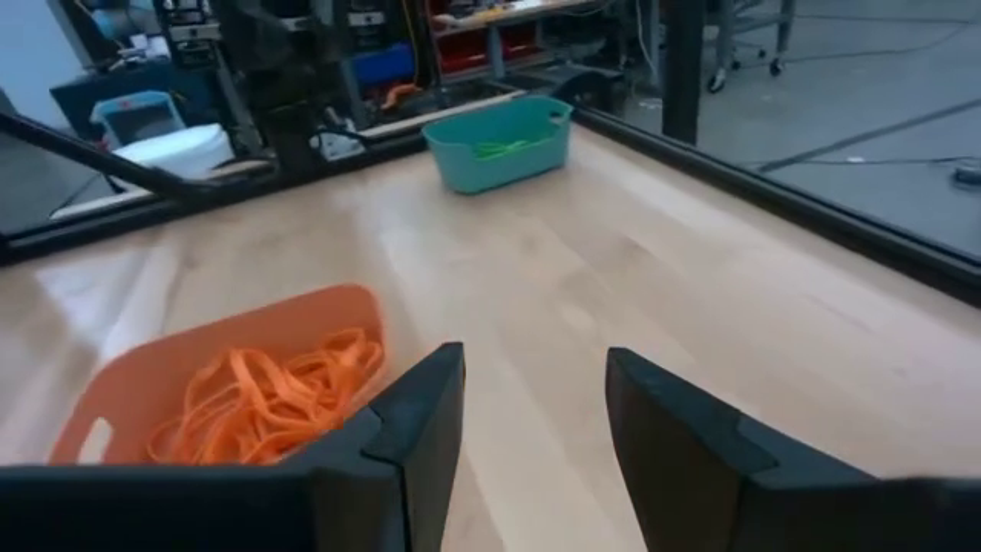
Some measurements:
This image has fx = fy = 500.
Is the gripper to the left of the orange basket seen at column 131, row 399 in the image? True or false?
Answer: False
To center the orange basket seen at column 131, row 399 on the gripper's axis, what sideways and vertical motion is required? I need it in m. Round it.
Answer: It's 0.21 m to the left and 0.11 m down.
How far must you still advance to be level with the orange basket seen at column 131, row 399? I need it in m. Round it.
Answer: 0.14 m along the approach axis.
